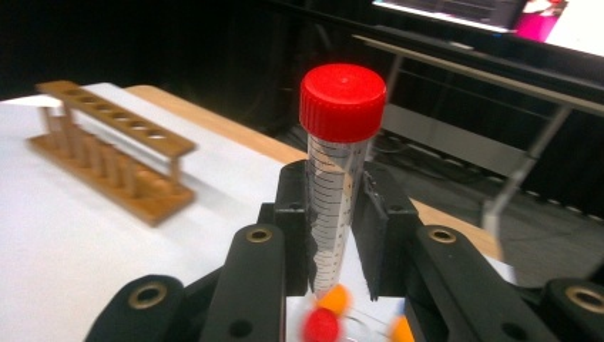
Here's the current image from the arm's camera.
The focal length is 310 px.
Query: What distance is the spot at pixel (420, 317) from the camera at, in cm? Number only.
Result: 7.0
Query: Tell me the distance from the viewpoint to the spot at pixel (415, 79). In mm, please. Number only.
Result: 1826
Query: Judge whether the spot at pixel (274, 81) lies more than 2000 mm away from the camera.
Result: no
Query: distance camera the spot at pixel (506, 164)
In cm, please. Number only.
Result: 154.8
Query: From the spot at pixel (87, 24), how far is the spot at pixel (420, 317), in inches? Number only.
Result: 59.4
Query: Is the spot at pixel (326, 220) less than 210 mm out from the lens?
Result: yes
